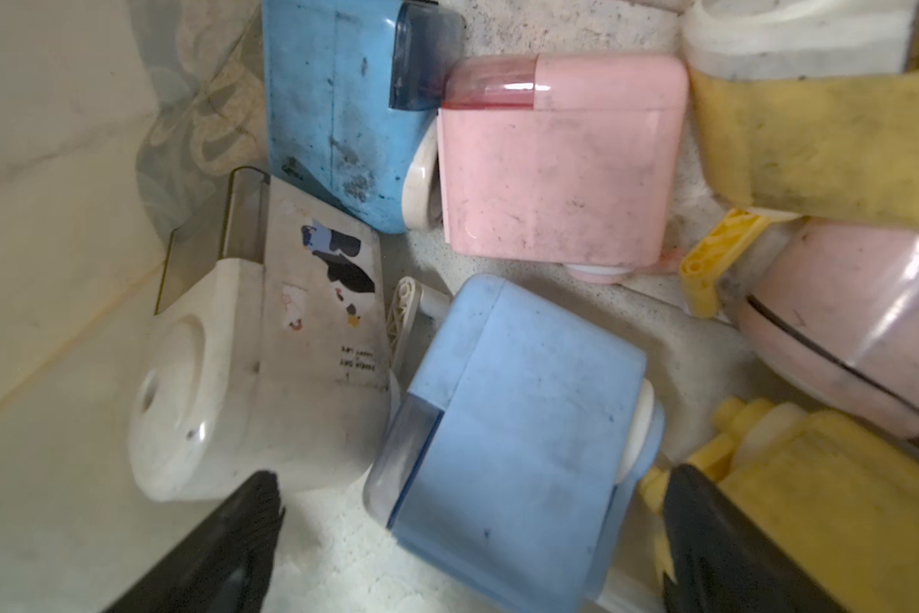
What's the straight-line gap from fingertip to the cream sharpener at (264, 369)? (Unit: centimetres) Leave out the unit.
6.4
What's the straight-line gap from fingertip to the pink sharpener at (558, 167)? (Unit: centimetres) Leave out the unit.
9.4
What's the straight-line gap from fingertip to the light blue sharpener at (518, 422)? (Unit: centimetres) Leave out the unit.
3.2
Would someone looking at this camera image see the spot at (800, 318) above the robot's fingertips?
yes
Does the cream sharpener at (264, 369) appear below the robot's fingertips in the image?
no
